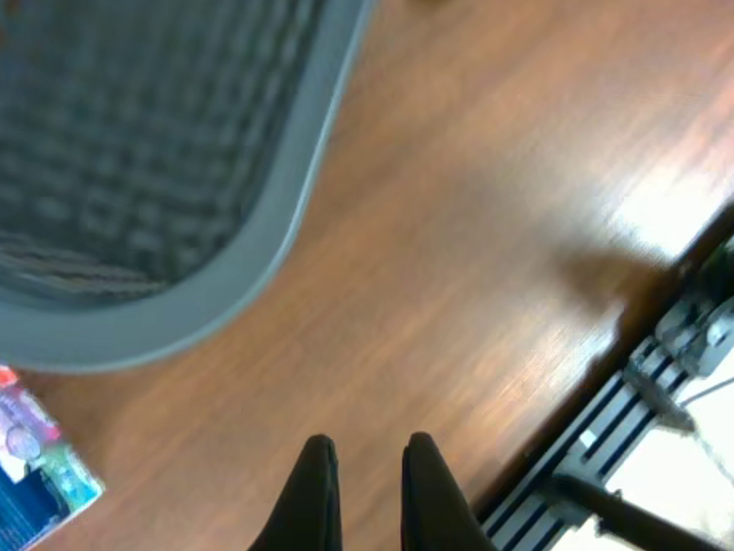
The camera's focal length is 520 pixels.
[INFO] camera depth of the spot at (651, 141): 20 in.
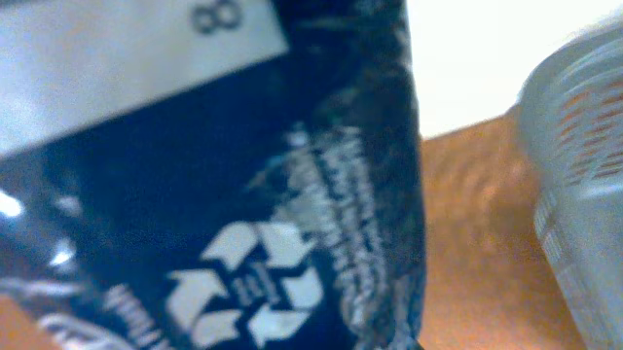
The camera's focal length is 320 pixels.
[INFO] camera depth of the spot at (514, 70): 17 in.
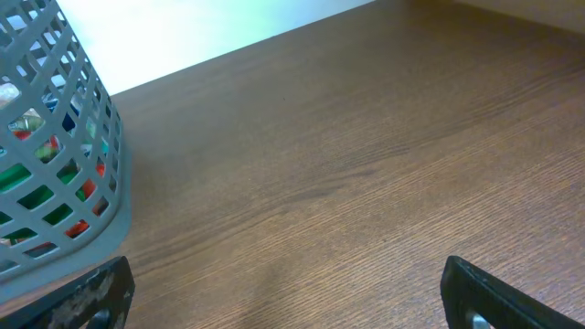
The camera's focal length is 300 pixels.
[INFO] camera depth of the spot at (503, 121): 12 in.
